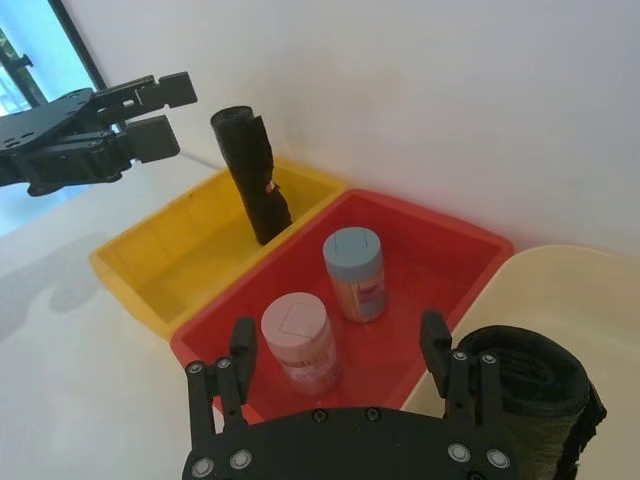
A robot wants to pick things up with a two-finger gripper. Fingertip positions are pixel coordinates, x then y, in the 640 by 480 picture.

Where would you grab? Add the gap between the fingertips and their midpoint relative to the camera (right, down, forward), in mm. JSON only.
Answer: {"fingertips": [[260, 359], [343, 324]], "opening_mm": 71, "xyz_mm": [-14, 81, 310]}

